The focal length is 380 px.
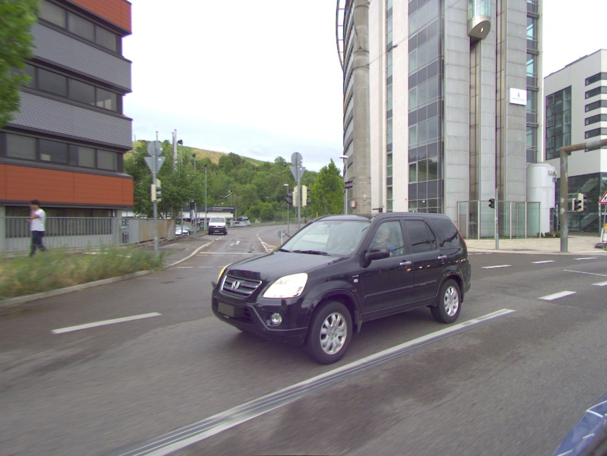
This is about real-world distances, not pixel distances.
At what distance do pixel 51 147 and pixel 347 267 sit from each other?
29.0m

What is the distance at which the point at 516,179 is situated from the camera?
34337mm

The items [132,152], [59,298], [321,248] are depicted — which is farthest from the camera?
[132,152]

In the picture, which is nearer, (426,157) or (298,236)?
(298,236)

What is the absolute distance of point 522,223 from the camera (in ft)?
114

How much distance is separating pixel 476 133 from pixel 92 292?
33.4 meters

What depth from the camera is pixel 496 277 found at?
10390 millimetres

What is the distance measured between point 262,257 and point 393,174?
3618 centimetres

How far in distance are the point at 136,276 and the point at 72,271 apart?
2.12m

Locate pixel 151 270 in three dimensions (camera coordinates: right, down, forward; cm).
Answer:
(-462, 124, 1139)

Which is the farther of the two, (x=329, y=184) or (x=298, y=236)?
(x=329, y=184)

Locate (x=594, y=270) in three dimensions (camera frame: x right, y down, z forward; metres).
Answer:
(9.05, 1.27, 11.91)

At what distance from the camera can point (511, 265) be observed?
12863 mm

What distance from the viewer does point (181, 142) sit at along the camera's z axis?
125ft

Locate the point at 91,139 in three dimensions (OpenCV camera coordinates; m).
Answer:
(-13.60, -5.49, 23.88)

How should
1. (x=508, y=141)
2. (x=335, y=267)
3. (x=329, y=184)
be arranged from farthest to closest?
(x=329, y=184), (x=508, y=141), (x=335, y=267)

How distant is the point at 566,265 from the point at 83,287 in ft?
49.0

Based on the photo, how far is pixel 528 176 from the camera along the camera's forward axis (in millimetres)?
36789

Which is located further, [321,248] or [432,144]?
[432,144]

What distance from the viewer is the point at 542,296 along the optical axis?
7.80m

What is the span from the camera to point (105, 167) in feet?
83.3

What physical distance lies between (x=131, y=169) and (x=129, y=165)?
420mm

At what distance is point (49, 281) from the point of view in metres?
8.17
